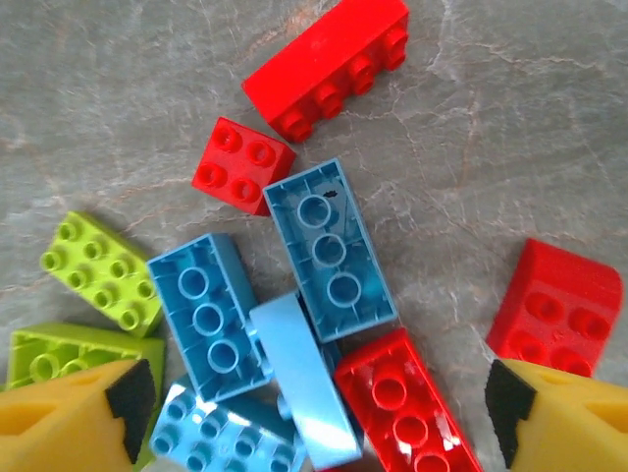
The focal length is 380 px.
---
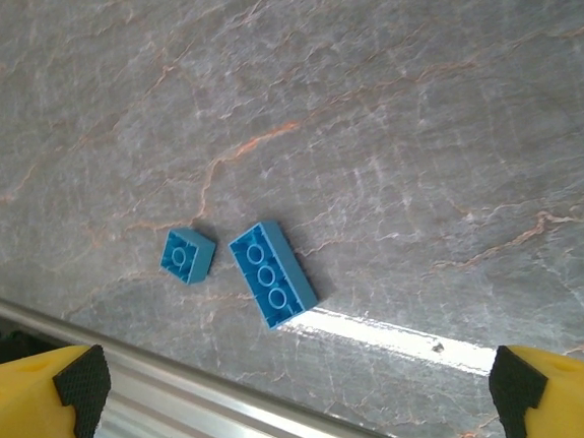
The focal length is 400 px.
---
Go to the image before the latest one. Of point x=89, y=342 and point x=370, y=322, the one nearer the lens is point x=370, y=322.
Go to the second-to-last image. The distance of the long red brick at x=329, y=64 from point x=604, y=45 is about 11.1 cm.
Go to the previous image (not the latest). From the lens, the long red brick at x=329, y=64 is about 13.8 cm away.
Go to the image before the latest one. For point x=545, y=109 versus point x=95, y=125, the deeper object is point x=95, y=125.
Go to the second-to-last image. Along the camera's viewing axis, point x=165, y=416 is 16.3 cm out.
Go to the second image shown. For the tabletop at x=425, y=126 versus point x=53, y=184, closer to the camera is the tabletop at x=425, y=126.
